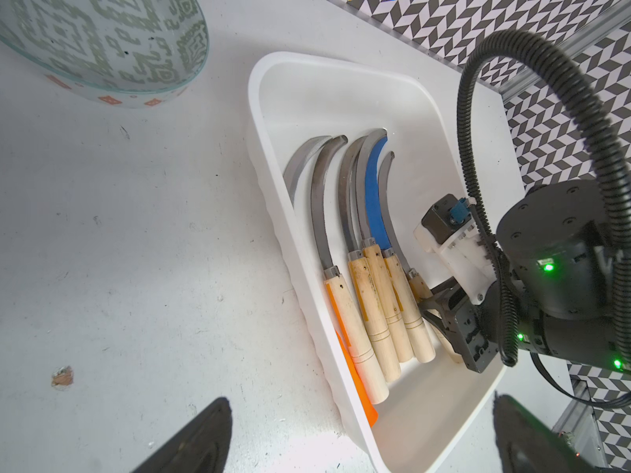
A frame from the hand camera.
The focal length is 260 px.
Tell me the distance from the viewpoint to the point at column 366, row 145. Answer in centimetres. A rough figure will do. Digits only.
35
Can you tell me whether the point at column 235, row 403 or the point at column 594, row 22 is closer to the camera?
point at column 235, row 403
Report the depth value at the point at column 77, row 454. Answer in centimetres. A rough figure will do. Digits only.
18
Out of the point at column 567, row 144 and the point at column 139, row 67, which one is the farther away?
point at column 567, row 144
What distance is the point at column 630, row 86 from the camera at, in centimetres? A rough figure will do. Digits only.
48
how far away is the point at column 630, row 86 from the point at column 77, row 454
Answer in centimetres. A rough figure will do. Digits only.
95
